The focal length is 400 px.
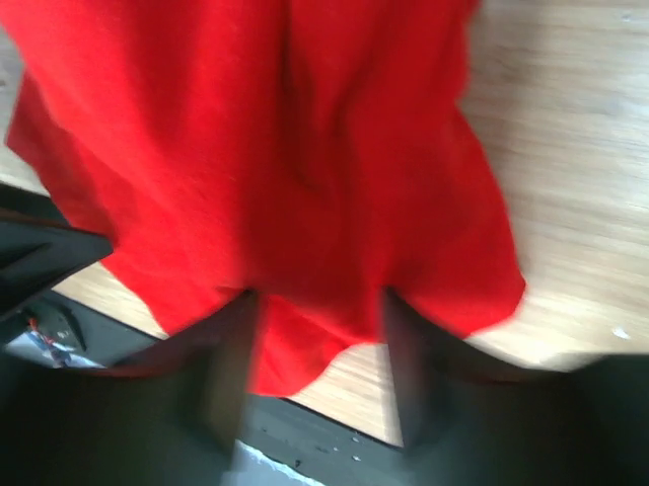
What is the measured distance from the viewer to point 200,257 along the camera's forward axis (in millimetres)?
154

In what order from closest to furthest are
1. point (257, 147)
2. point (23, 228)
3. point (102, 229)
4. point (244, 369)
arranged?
point (244, 369), point (257, 147), point (23, 228), point (102, 229)

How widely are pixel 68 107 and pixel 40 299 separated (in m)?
0.359

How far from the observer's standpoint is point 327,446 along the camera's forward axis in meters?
0.319

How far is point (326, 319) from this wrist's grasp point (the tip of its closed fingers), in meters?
0.026

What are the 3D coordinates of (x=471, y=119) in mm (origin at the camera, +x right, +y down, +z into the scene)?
(50, -42, 136)

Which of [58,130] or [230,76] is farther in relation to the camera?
[58,130]

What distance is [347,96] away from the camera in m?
0.130

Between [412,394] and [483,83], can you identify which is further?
[483,83]

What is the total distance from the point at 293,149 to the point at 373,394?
7.05 inches

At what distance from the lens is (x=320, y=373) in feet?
0.767

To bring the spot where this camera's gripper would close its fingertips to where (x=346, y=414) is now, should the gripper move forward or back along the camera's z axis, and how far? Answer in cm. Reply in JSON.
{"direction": "forward", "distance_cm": 13.5}

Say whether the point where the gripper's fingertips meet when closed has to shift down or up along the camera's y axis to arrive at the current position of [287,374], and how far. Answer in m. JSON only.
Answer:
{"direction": "down", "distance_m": 0.061}

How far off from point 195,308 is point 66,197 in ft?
0.365

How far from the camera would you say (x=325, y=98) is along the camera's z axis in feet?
0.427

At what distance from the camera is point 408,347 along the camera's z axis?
9.1 centimetres

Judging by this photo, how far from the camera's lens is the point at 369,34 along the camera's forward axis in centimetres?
11.8

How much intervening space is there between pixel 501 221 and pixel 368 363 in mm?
131

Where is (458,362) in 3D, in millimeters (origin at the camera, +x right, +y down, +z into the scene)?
(25, 22, 73)

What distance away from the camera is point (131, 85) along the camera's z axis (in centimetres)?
12.4

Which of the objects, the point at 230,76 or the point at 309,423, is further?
the point at 309,423

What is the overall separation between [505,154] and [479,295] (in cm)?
5.4

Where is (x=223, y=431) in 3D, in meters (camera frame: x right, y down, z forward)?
(-0.023, 0.043, 0.089)

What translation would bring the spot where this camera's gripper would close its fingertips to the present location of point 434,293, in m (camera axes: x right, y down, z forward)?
(0.046, 0.002, 0.010)

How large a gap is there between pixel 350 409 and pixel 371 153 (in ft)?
0.668

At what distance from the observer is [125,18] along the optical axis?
11.9 cm

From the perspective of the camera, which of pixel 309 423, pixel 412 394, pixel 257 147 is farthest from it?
pixel 309 423
